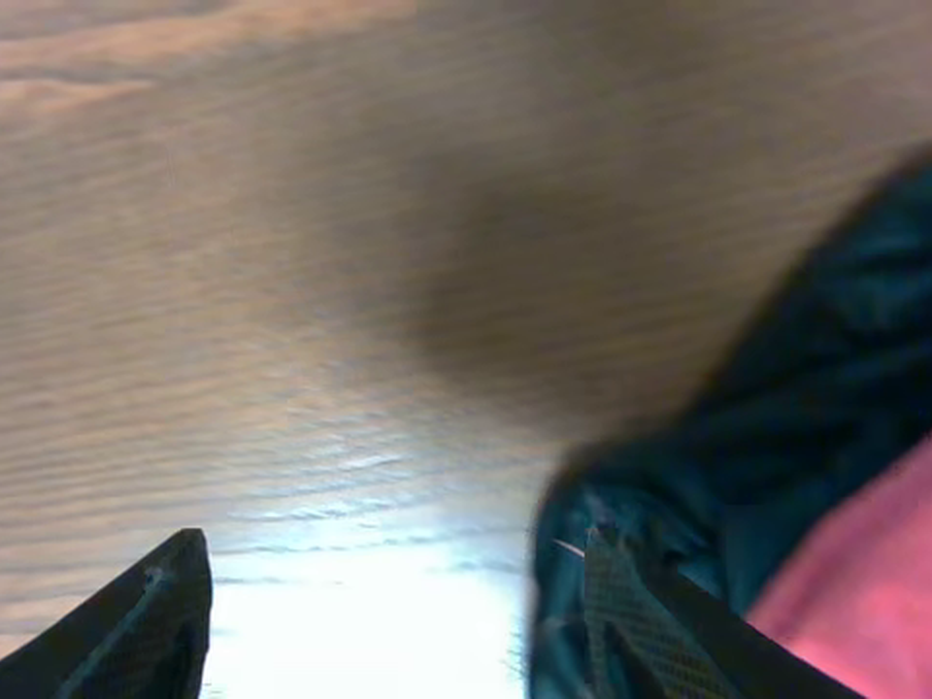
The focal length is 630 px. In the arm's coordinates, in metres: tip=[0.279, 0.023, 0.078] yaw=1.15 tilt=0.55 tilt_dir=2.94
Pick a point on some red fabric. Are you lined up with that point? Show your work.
Red fabric: pixel (888, 604)
Going straight down, the gripper lands at: (433, 501)
Offset right in the image ≈ 0.100 m
Offset up in the image ≈ -0.015 m
Image right, in the arm's axes = (cos(yaw), sin(yaw)) = (cos(1.15), sin(1.15)) = (0.408, 0.913)
Image up, in the arm's axes = (-sin(yaw), cos(yaw)) = (-0.913, 0.408)
Move = offset right × image right + offset up × image up = 0.100 × (0.408, 0.913) + (-0.015) × (-0.913, 0.408) = (0.054, 0.085) m
Goal = tip + move = (0.279, 0.023) + (0.054, 0.085) = (0.333, 0.108) m
Length of the move = √(0.054² + 0.085²) = 0.101 m
Lined up (within 0.02 m)? 0.101 ≥ 0.02, so no
